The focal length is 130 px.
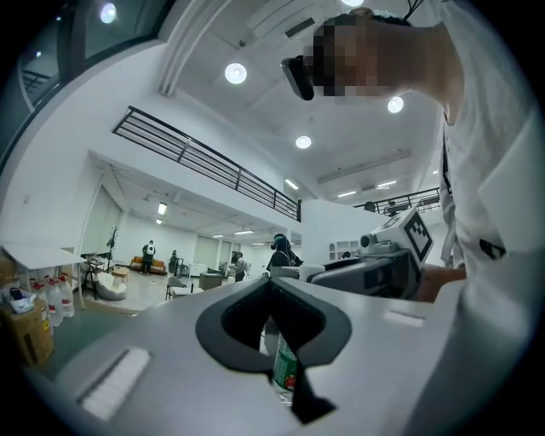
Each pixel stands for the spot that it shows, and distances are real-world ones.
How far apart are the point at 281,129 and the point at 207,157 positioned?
10.456ft

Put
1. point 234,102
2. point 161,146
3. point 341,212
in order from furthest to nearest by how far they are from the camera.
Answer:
1. point 341,212
2. point 234,102
3. point 161,146

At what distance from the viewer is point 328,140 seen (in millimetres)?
4621

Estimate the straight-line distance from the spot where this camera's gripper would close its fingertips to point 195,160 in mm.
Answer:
3321

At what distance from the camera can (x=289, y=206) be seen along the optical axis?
5.474 metres

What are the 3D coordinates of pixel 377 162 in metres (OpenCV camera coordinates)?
(5.458, -2.593, 5.007)

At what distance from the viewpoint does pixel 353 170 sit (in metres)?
5.866

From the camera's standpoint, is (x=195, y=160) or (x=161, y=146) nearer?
(x=161, y=146)

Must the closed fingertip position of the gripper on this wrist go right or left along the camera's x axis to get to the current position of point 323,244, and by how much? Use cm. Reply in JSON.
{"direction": "right", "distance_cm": 193.6}

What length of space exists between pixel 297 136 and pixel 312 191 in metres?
3.197

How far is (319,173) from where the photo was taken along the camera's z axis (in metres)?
6.503

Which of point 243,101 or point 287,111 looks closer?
point 243,101

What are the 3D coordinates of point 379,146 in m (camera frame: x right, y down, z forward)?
(4.890, -3.004, 4.206)

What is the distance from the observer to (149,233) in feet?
15.528

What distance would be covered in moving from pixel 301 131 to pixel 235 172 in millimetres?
3225

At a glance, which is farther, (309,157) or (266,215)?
(309,157)

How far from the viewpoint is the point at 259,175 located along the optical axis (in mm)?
4284

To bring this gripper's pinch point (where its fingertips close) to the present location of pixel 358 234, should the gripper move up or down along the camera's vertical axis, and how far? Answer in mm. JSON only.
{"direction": "down", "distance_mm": 615}

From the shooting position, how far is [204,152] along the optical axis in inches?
111.45

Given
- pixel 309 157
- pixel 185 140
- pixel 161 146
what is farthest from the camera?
pixel 309 157

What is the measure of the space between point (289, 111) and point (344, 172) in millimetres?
4334

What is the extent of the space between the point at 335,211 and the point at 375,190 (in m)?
5.035

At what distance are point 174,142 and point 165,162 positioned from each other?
0.683m

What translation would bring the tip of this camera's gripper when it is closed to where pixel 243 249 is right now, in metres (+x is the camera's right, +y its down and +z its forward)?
(-1.487, 2.044, 7.098)

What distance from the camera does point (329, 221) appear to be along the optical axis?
14.559 ft

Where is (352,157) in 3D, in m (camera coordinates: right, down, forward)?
(3.946, -2.690, 5.136)

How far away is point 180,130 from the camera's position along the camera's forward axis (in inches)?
92.12
